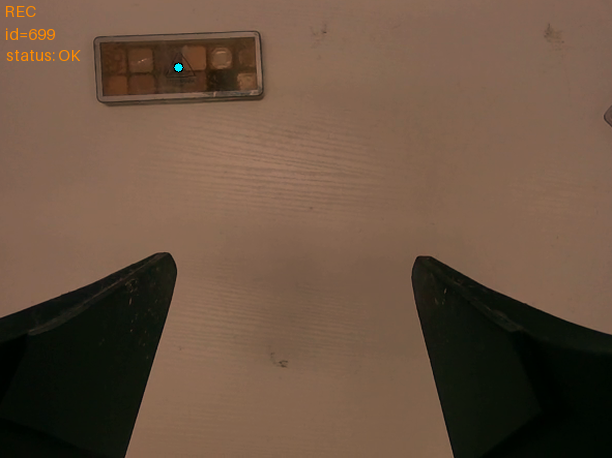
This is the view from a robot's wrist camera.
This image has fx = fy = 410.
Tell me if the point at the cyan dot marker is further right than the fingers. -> No.
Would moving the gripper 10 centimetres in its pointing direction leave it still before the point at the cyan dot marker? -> Yes.
